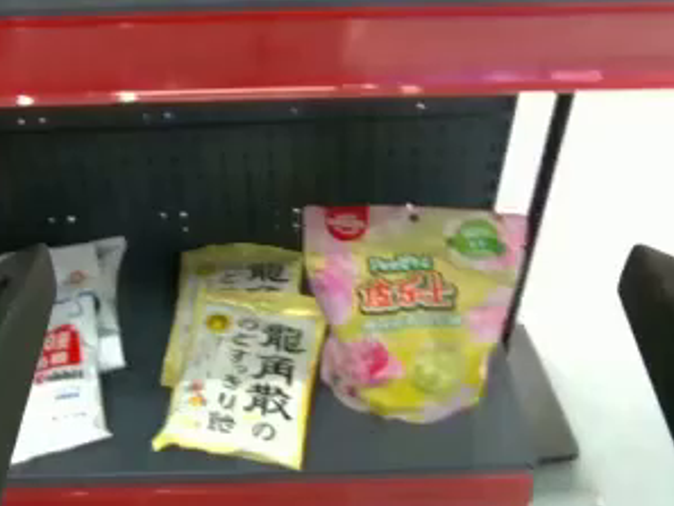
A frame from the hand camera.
How much is the distance from the surface at column 312, row 171 to the surface at column 670, row 327? Give it in mm. A rough figure will do.
692mm.
How far into the scene is the surface at column 218, row 218, counting from the camera? Give it in mm. A rough figure will do.
821mm.
What's the range from the camera to the surface at column 312, row 171? Give it in mm. A rough figure will do.
796mm.
What is the depth value of the surface at column 257, row 94? Give it in mm. A rough figure will do.
356mm.
Looking at this photo, what's the depth of the surface at column 337, row 223? Give it in mm. A rough figure will do.
600mm.
How far does the camera sit from the surface at column 62, row 495? Give it in mm. A rough figure will do.
627mm.
How far into the scene is the surface at column 670, row 327, counting from the camera? Give it in mm. A rough figure will do.
115mm.
